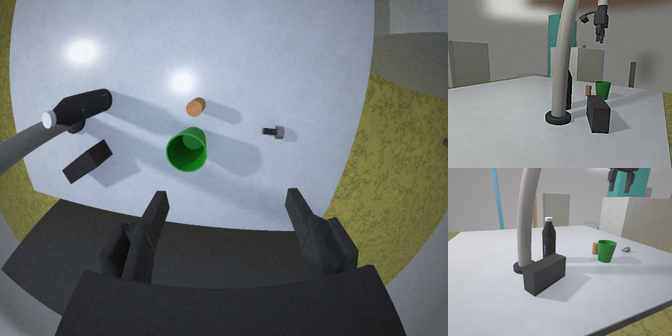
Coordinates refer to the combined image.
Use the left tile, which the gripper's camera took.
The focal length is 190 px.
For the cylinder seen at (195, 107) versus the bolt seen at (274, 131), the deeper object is the bolt.
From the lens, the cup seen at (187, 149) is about 16.9 inches away.
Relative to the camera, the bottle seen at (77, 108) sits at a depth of 10.6 inches.
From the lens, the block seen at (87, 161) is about 14.9 inches away.
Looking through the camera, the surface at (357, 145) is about 46.7 inches away.
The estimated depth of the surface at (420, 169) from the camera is 49.4 inches.
